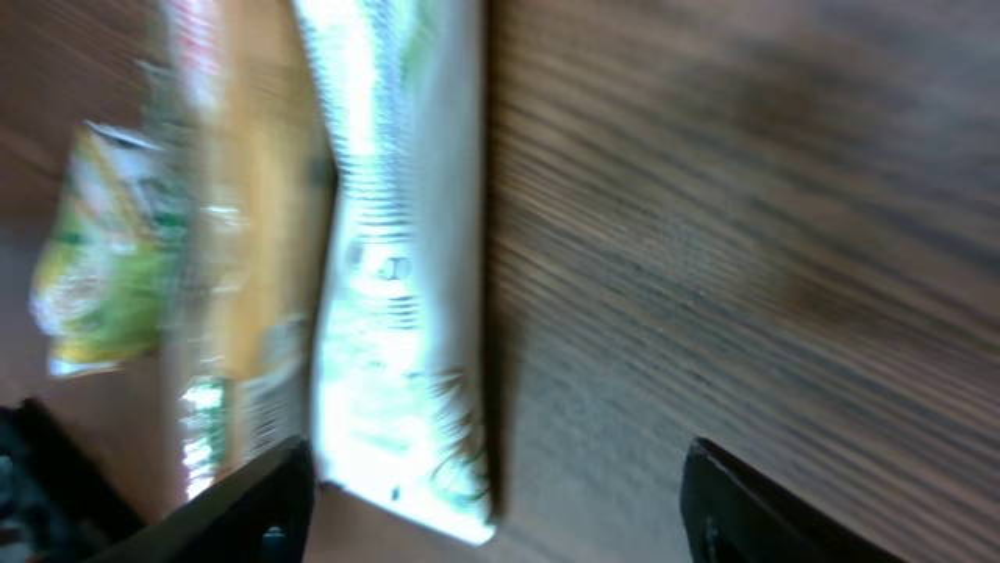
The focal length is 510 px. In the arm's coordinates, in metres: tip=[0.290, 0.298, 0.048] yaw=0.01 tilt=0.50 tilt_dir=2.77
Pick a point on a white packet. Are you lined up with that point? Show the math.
White packet: pixel (394, 49)
Where the gripper would land: (591, 354)
Offset right in the image ~ -0.035 m
Offset up in the image ~ 0.078 m
Image right, in the arm's axes = (cos(yaw), sin(yaw)) = (cos(0.01), sin(0.01)) = (1.000, 0.010)
Image up, in the arm's axes = (-sin(yaw), cos(yaw)) = (-0.010, 1.000)
Move = offset right * image right + offset up * image up = -0.035 * (1.000, 0.010) + 0.078 * (-0.010, 1.000) = (-0.036, 0.078) m
Goal = tip + move = (0.290, 0.298) + (-0.036, 0.078) = (0.254, 0.376) m
Distance to move = sqrt((-0.036)**2 + 0.078**2) = 0.086 m
Lined up (within 0.02 m)? 0.086 >= 0.02, so no
